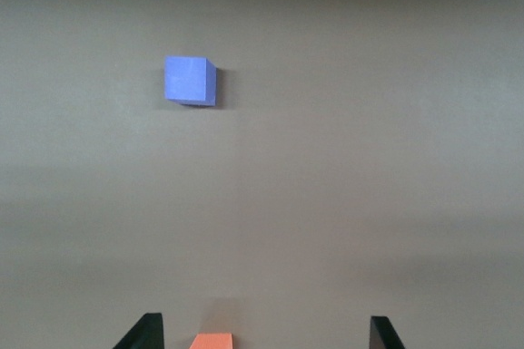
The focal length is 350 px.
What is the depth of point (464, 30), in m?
0.542
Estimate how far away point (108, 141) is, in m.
0.570
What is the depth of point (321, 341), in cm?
61.2
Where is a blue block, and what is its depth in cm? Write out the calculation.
Pixel: (191, 75)
Edges: (190, 57), (190, 104)
Apparent span = 104 − 57 = 47 px
Physical span ≈ 6.6 cm
Distance = focal length × physical span ÷ apparent span = 350 × 6.6 ÷ 47 = 49.1 cm
